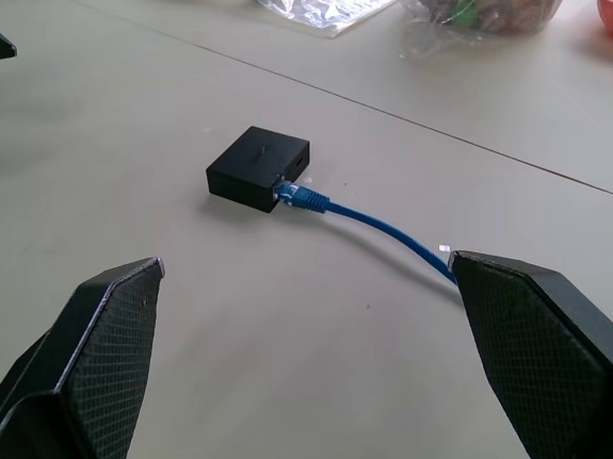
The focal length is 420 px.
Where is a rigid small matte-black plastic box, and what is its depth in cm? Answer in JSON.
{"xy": [263, 159], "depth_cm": 25.7}
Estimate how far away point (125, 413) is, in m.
0.07
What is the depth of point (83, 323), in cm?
6.7
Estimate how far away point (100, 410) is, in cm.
6.6
